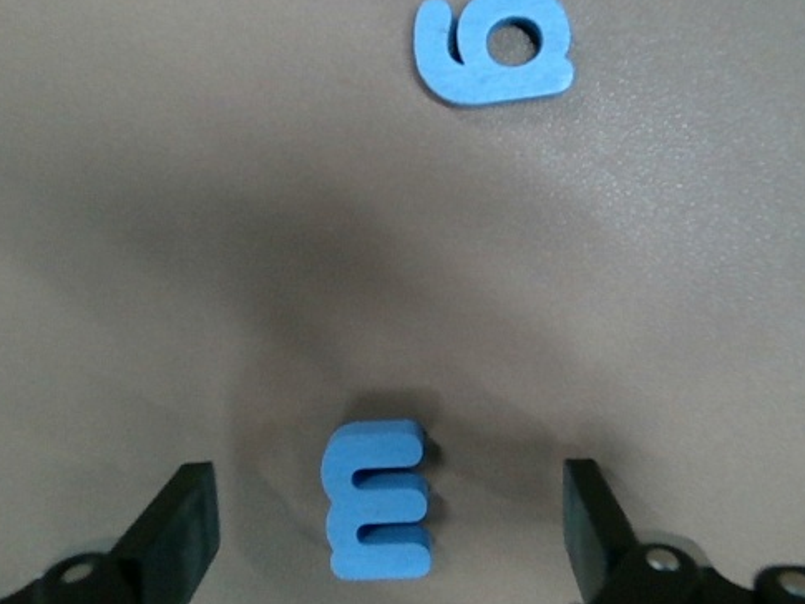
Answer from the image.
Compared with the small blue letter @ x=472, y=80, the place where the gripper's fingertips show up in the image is lower.
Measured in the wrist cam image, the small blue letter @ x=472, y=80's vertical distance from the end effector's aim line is 9.6 cm up.
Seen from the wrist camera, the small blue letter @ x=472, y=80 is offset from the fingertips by 1.9 cm right.
